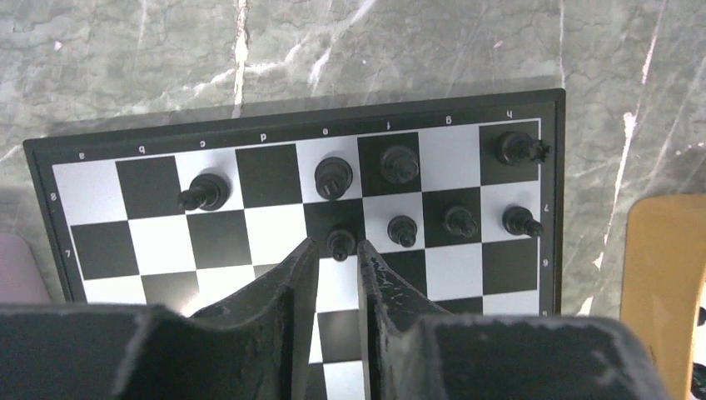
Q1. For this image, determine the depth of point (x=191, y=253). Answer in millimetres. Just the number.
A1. 196

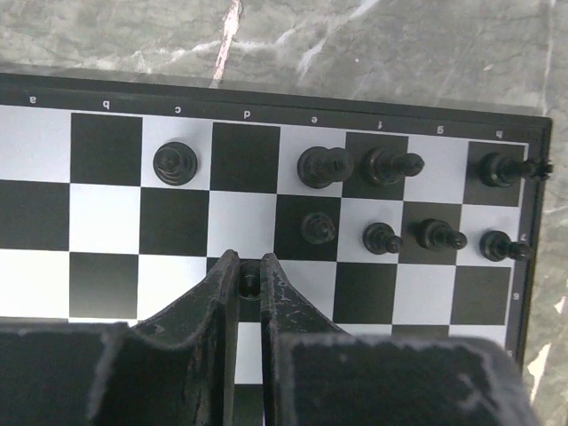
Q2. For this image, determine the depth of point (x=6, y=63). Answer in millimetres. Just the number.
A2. 177

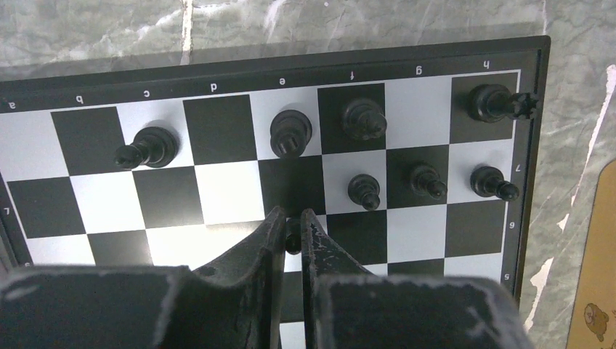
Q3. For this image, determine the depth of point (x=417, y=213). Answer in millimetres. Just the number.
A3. 164

